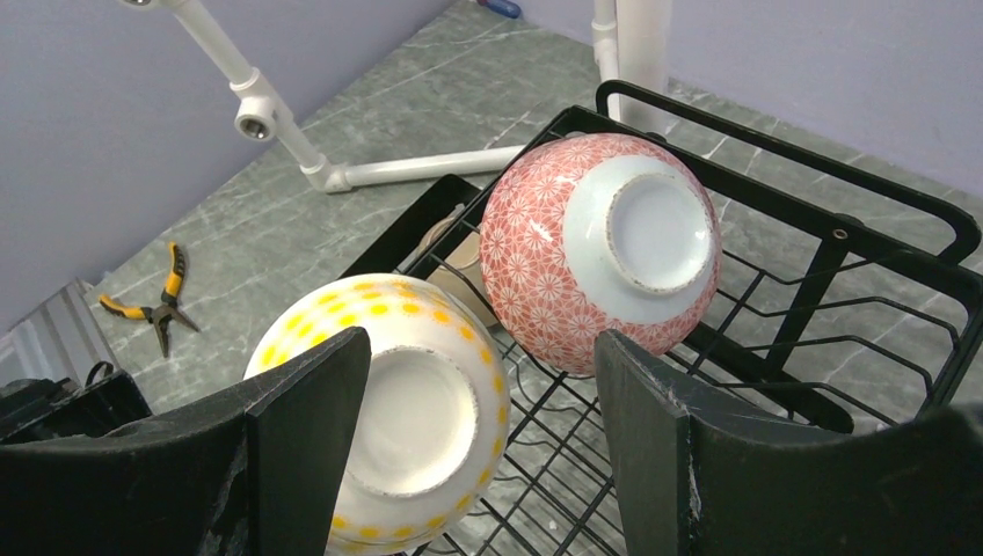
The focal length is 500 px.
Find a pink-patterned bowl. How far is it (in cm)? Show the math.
Location: (598, 225)
Opposite edges: (484, 284), (714, 215)
Size in the image = √((714 - 484)² + (284 - 215)²) = 240 px
Physical size ≈ 9.9 cm
Depth = focal length · physical size / size in the image = 500 · 9.9 / 240 = 20.6 cm
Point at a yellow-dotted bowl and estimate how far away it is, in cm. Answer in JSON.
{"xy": [431, 429], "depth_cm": 18.3}
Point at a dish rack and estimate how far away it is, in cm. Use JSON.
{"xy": [547, 509], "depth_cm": 40.6}
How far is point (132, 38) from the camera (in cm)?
56.2
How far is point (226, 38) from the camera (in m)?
0.468
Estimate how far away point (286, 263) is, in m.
0.601
